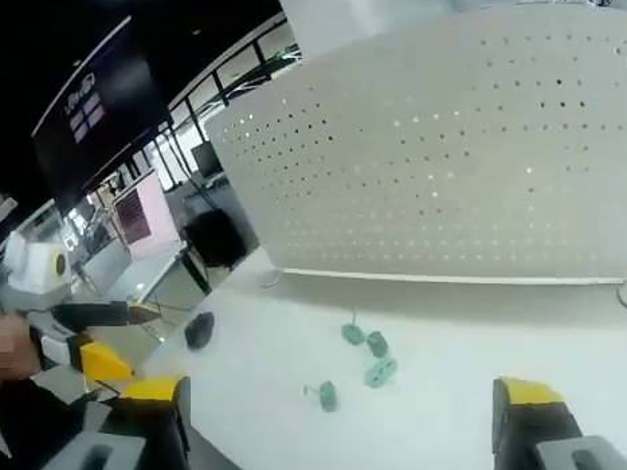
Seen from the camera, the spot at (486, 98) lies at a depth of 10 inches.
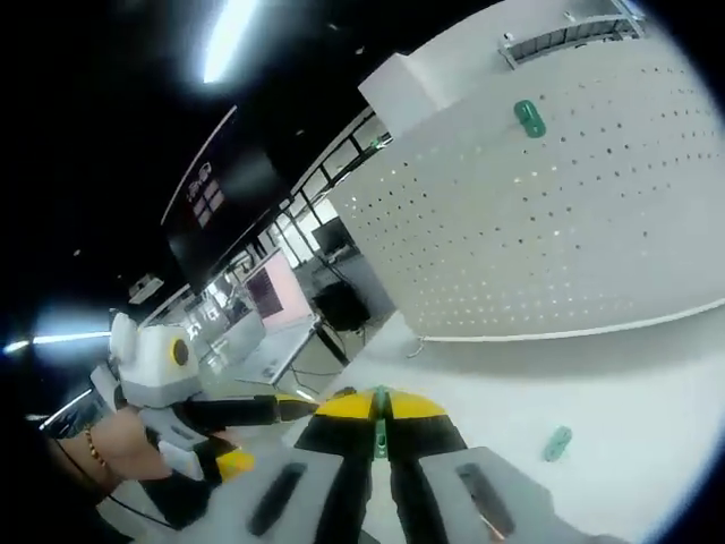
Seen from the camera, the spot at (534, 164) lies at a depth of 8 inches.
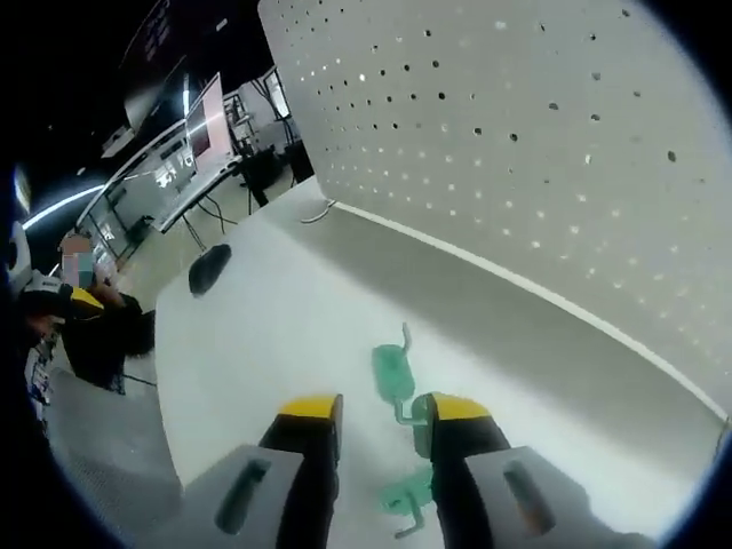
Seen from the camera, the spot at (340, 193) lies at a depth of 13 inches.
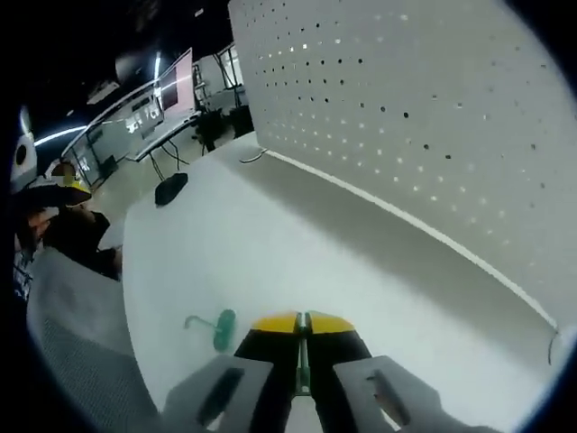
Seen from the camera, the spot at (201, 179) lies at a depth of 15 inches.
